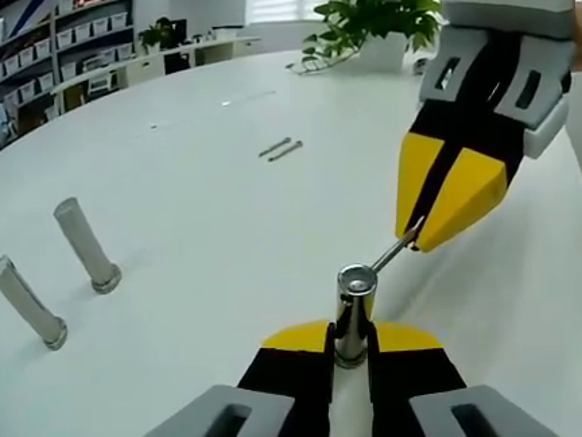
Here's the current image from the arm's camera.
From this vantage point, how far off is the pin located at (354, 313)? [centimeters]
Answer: Around 10.0 cm.
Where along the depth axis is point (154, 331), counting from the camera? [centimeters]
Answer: Around 14.7 cm.
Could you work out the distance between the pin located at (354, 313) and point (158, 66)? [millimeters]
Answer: Around 3006 mm.
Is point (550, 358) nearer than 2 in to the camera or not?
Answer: No.
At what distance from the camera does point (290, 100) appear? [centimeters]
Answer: Around 48.1 cm.
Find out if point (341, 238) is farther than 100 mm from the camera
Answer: Yes.
